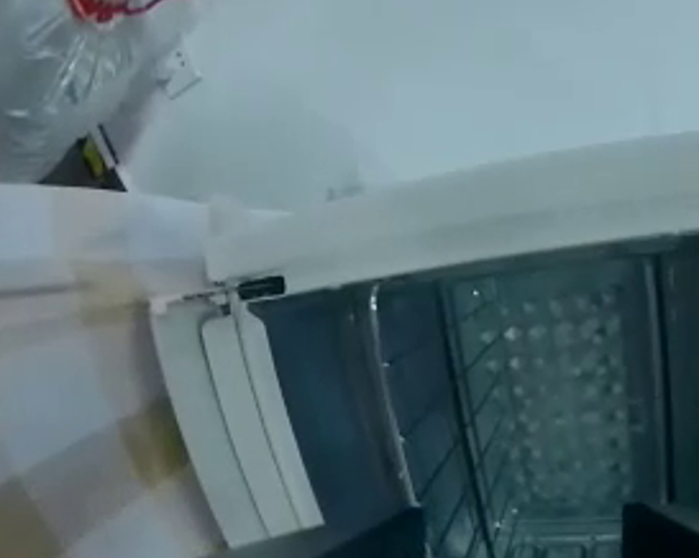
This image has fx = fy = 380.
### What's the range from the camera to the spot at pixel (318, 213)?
Its depth is about 0.142 m.

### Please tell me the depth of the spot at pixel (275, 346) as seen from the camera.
I'd estimate 0.183 m.

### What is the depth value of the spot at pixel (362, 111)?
Maybe 0.573 m.

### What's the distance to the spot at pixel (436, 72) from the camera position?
About 0.500 m from the camera.

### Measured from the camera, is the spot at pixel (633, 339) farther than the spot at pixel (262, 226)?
yes

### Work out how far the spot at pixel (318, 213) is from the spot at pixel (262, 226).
Looks like 0.028 m.

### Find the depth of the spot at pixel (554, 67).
Roughly 0.423 m.

